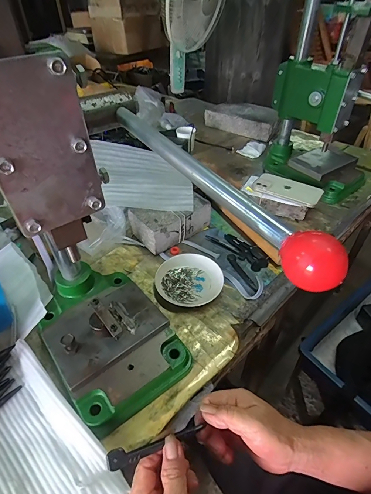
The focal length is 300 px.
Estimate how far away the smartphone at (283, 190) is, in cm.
67.7
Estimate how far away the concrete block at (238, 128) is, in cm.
101.1
